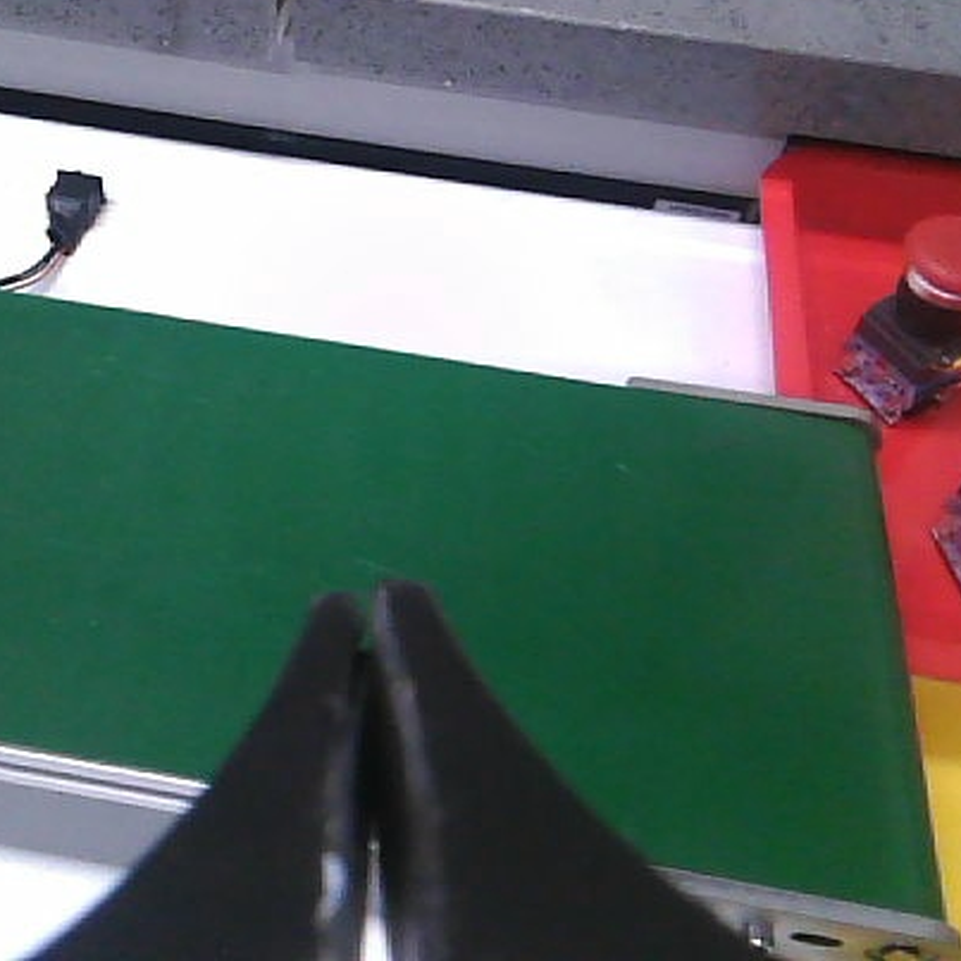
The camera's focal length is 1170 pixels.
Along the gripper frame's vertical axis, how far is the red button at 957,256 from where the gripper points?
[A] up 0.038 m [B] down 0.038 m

[B] down 0.038 m

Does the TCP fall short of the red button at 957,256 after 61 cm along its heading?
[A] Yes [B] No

[B] No

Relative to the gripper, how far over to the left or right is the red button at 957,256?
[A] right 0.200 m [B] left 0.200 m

[A] right 0.200 m

